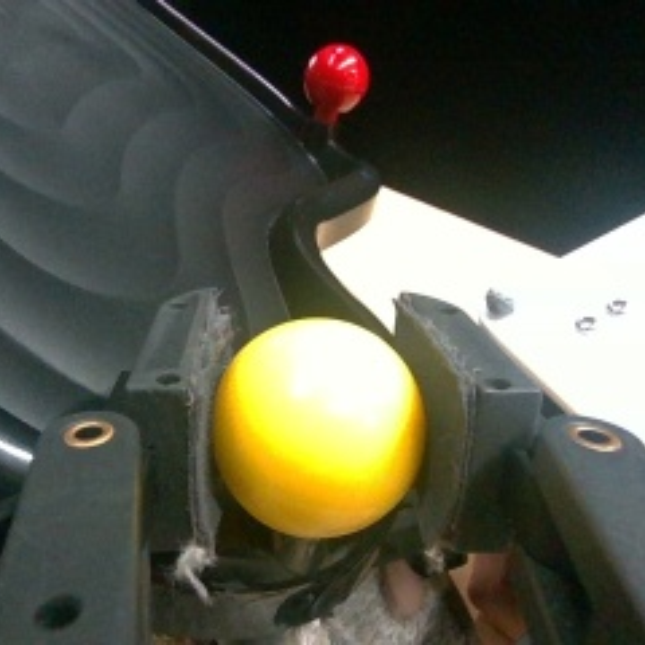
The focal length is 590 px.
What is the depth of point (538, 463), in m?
0.067
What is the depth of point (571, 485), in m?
0.060
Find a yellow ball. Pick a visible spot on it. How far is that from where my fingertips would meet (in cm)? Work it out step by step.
Where the fingertips would meet: pixel (302, 362), depth: about 11.4 cm
Yellow ball: pixel (318, 415), depth: about 8.3 cm
Ahead = object depth - fingertip depth = 8.3 - 11.4 = -3.1 cm
Right of the fingertips: about 0.0 cm
Down from the fingertips: about 0.6 cm
Total distance = sqrt(ahead^2 + right^2 + down^2) = sqrt((-3.1)^2 + 0.0^2 + 0.6^2) = 3.2 cm
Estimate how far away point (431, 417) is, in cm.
8.5
